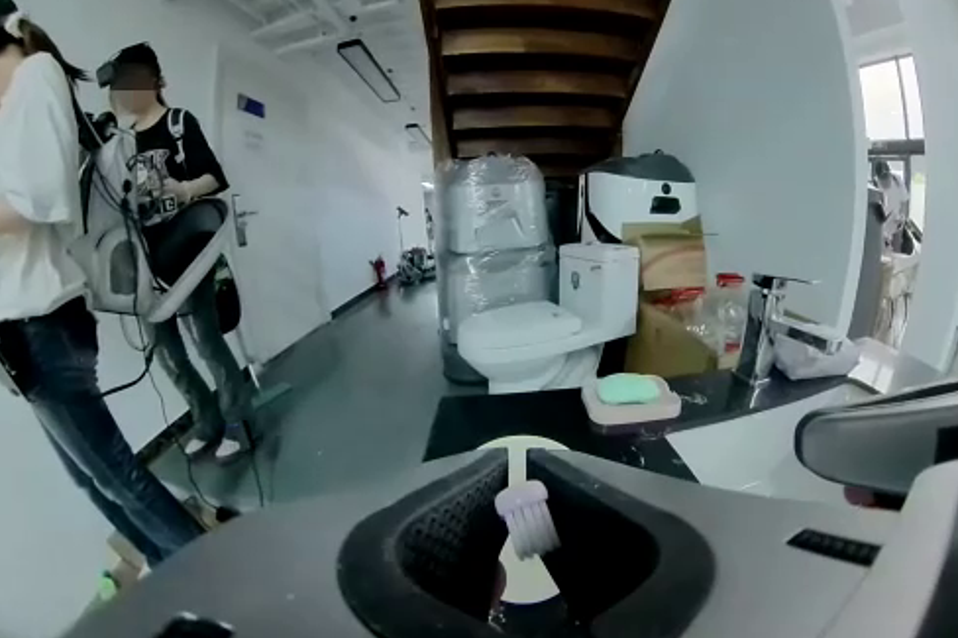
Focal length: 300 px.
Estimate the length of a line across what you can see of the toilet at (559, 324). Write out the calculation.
Actual span ~ 68.9 cm
Endpoints: (487, 380), (637, 265)
Span in the image = sqrt((637 - 487)**2 + (380 - 265)**2) = 189 px
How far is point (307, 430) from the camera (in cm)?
113.0
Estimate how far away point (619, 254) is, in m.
1.009
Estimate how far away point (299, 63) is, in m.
1.739
